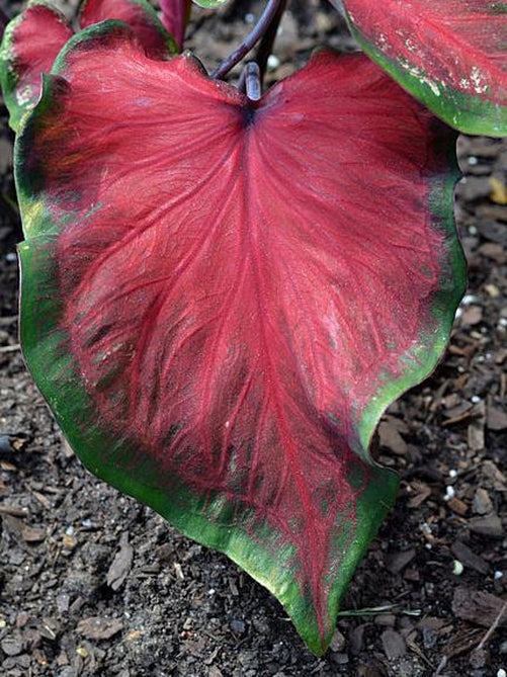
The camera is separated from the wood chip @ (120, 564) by 66.4 cm.
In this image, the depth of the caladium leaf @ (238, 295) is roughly 56.6 cm.
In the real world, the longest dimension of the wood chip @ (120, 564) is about 2.7 cm.
